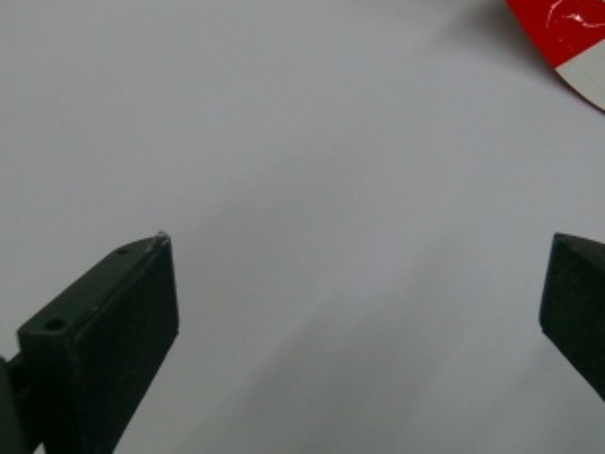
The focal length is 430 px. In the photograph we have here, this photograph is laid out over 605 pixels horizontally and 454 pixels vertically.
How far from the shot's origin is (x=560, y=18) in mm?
192

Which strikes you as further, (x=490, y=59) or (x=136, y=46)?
(x=136, y=46)

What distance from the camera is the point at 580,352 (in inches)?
3.34

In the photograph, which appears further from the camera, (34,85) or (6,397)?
(34,85)

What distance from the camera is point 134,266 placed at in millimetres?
81

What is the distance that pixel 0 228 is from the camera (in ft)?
0.63

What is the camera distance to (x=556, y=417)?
0.12 metres

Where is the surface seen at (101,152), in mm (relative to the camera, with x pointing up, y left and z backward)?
(36, 97, -208)

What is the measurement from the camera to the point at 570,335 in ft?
0.29

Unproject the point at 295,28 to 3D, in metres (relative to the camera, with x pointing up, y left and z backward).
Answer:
(0.109, 0.004, -0.234)

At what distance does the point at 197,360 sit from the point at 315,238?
60 mm

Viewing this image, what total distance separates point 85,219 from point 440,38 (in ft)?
0.61

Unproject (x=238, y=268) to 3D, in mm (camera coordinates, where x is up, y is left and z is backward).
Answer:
(-15, 24, -160)

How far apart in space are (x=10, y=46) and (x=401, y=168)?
0.27 metres

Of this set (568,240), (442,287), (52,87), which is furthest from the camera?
(52,87)

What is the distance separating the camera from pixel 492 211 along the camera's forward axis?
15.3 cm

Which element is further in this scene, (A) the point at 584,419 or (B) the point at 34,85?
(B) the point at 34,85

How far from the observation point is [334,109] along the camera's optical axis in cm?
19.6

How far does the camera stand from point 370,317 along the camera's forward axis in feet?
0.46

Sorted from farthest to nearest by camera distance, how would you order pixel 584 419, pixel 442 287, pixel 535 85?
1. pixel 535 85
2. pixel 442 287
3. pixel 584 419

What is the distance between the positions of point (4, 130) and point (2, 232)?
72 mm

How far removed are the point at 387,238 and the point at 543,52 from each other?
0.381 ft

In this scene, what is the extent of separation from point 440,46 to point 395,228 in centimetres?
10.6
